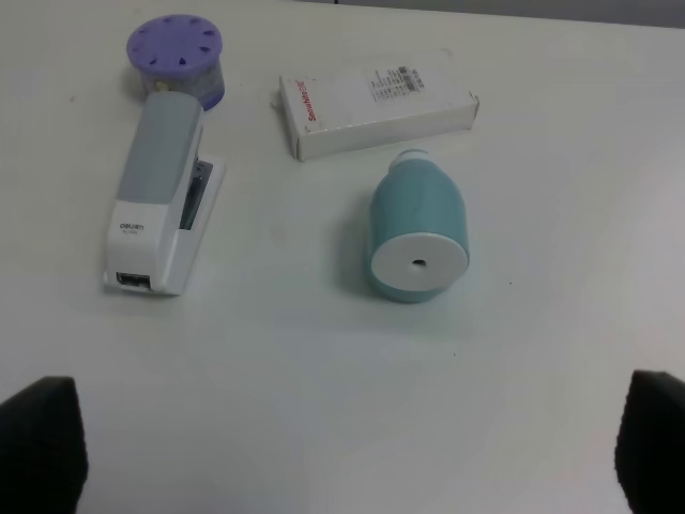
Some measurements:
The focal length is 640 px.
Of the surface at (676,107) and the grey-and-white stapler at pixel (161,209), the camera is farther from the surface at (676,107).
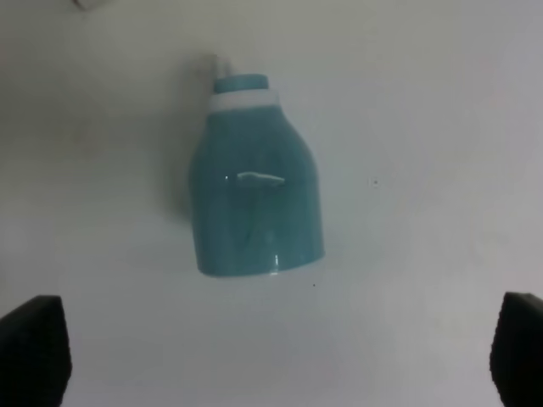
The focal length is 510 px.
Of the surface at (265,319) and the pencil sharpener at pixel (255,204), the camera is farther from the surface at (265,319).
